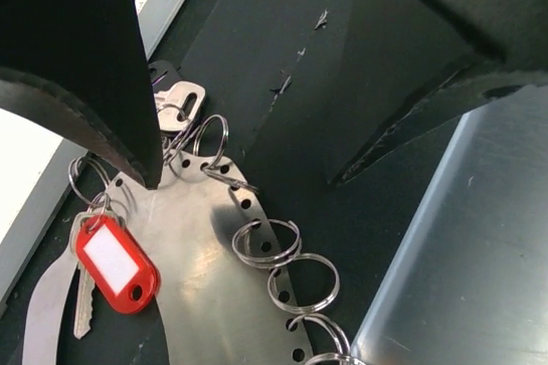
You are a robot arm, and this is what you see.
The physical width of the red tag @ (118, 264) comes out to 2.5cm.
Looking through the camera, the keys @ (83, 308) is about 17.9cm away.
